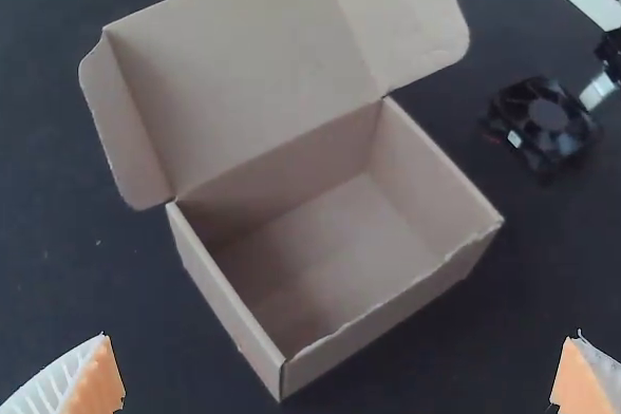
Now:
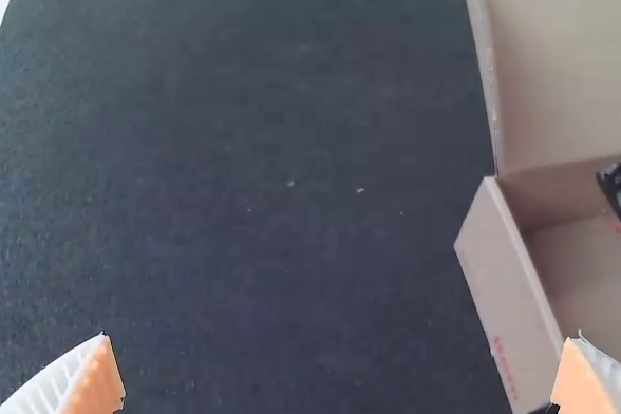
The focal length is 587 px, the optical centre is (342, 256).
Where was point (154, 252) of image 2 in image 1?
out of view
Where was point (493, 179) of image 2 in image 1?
[174, 203]
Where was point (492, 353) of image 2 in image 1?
[239, 350]
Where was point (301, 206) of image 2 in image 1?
[57, 273]
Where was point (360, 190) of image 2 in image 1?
[99, 244]
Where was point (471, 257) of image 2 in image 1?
[193, 273]
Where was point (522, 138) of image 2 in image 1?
[188, 160]
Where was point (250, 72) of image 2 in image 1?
[3, 169]
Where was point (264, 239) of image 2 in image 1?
[36, 310]
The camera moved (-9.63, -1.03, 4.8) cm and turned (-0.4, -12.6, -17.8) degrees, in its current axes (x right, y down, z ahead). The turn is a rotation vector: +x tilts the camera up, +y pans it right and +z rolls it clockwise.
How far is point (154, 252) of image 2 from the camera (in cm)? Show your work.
In image 1: out of view, so can't triangulate
Depth by eye: about 38.1 cm
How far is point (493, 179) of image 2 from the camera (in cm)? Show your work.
In image 1: (174, 203)
Lens distortion: too large to triangulate
Depth by eye: about 31.5 cm
